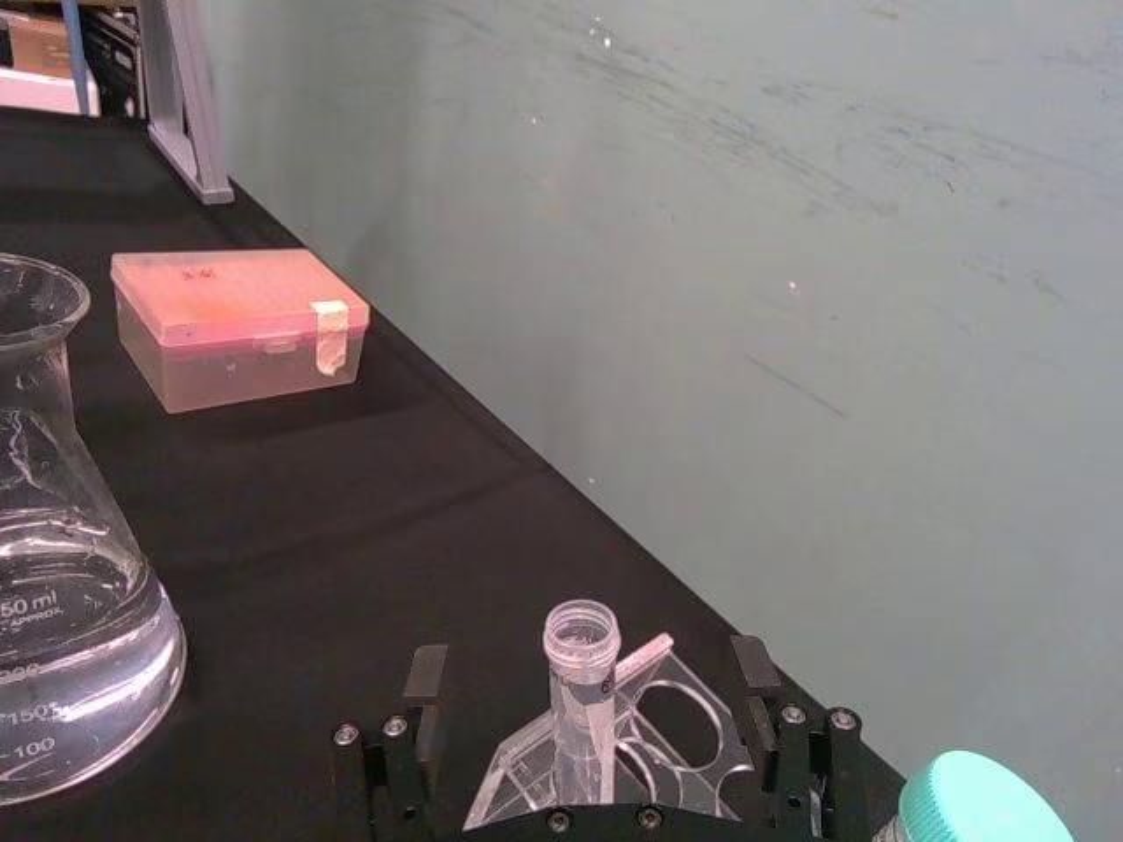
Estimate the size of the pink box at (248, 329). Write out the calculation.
True size ≈ 13.4 cm
Edge pixels: (120, 334), (367, 325)
Size in pixels = √((367 - 120)² + (334 - 325)²) = 247 px
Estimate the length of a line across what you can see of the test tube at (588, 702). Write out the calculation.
True size ≈ 1.5 cm
Edge pixels: (551, 702), (613, 702)
Size in pixels = 613 - 551 = 62 px
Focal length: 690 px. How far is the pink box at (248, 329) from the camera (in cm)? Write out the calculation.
Depth = focal length · true size / size in pixels = 690 · 13.4 / 247 = 37.4 cm
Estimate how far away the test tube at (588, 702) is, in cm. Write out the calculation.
Depth = focal length · true size / size in pixels = 690 · 1.5 / 62 = 16.7 cm
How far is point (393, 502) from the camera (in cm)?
36.3
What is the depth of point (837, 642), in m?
0.72
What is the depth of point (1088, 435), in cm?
52.3
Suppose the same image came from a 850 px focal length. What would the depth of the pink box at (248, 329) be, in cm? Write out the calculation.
Depth = focal length · true size / size in pixels = 850 · 13.4 / 247 = 46.1 cm
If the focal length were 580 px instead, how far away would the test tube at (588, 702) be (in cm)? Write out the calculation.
Depth = focal length · true size / size in pixels = 580 · 1.5 / 62 = 14.0 cm
